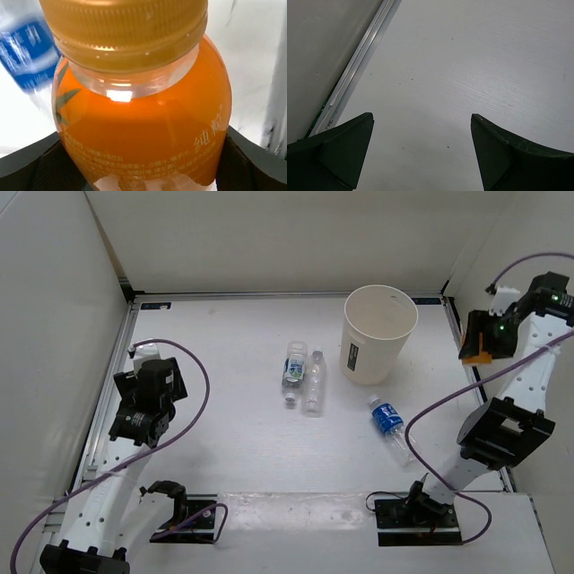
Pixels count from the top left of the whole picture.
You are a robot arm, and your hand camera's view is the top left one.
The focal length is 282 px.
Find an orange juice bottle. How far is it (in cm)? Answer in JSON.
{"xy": [142, 121], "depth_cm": 7.9}
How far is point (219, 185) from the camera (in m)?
0.13
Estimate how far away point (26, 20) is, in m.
0.32
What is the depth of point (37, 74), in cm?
31.6
